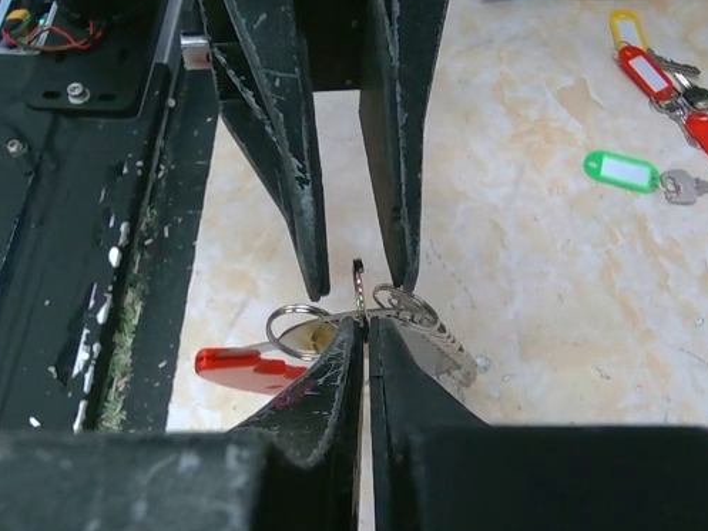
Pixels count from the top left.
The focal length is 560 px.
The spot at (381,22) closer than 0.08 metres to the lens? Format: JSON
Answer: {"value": false}
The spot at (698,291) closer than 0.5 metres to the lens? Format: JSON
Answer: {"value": true}
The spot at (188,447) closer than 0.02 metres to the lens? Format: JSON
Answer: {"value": false}
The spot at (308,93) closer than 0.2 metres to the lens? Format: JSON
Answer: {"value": true}
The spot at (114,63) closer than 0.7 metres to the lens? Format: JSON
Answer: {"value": true}
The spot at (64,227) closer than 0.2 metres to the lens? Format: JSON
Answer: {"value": false}
